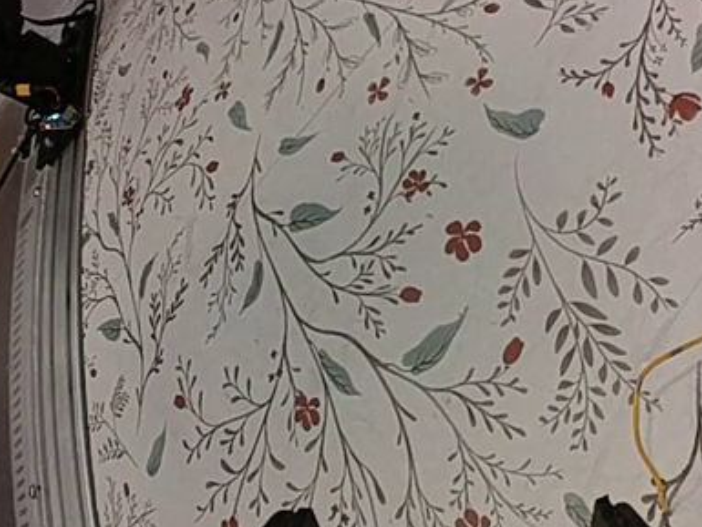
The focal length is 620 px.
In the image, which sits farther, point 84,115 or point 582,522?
point 84,115

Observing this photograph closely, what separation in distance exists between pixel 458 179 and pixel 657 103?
82 mm

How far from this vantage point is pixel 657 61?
19.4 cm

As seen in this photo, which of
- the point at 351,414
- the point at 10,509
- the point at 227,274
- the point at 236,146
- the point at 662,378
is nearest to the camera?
the point at 662,378

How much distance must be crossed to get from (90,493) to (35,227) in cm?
27.2

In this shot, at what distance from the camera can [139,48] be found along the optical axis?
0.490 meters

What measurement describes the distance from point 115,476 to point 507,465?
0.244m

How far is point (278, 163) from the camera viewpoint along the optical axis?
0.313m

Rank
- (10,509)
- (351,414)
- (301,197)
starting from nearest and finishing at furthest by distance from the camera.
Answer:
(351,414)
(301,197)
(10,509)

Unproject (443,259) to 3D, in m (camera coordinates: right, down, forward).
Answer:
(0.035, -0.001, 0.231)

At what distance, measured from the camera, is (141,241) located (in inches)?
15.06

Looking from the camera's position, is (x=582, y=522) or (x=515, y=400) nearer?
(x=582, y=522)

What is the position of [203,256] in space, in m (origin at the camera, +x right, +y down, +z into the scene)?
(-0.080, -0.003, 0.332)

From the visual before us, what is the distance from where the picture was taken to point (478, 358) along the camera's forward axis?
0.210 metres

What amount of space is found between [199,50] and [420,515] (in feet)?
1.114

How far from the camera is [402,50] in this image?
0.919ft

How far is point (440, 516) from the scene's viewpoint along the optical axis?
202 mm

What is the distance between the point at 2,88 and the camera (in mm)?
515

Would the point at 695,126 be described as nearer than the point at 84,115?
Yes

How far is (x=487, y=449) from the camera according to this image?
19.8 centimetres

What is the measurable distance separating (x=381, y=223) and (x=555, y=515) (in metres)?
0.134

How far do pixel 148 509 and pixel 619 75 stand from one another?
306mm

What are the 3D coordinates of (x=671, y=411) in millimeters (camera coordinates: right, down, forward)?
(93, 45, 162)
